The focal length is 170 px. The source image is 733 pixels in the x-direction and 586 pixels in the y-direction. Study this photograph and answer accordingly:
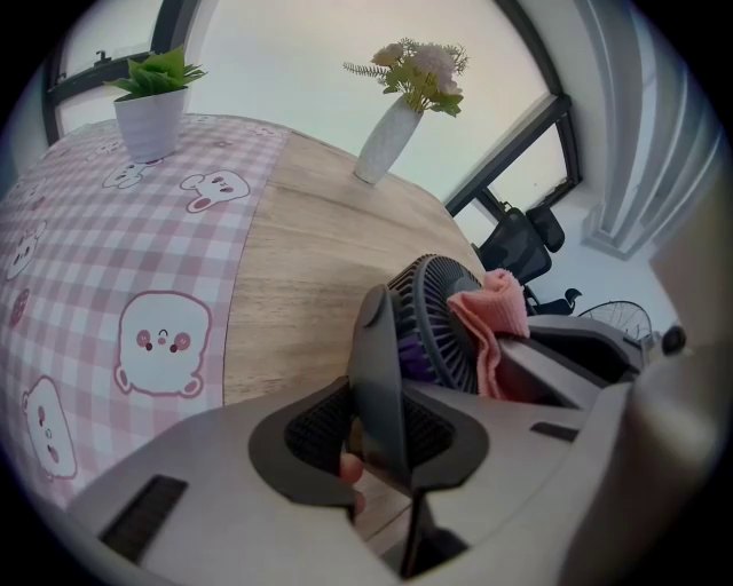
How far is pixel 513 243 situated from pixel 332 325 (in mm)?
1286

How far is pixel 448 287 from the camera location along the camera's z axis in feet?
0.399

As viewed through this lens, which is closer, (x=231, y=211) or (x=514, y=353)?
(x=514, y=353)

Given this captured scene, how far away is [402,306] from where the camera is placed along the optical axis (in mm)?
116

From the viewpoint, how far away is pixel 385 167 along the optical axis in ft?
1.038

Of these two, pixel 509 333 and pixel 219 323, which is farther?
pixel 219 323

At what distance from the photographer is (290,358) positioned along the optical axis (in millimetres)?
120

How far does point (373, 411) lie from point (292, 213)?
8.55 inches

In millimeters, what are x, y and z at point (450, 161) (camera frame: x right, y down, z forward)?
(507, -769, 805)

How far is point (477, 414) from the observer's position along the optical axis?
0.054 meters

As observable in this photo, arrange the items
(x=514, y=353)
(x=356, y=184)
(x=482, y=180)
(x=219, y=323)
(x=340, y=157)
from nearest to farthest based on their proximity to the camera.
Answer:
(x=514, y=353) < (x=219, y=323) < (x=356, y=184) < (x=340, y=157) < (x=482, y=180)

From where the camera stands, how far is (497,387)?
73mm

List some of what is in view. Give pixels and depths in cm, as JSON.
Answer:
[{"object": "cloth", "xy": [491, 326], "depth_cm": 8.4}, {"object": "grille", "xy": [446, 322], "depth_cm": 10.0}]

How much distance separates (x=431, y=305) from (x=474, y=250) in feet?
3.096

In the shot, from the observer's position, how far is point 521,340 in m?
0.074

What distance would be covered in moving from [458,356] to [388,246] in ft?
0.654

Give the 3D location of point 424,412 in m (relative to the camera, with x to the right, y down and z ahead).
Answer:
(0.028, 0.056, 0.069)

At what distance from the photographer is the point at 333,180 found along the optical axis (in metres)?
0.281
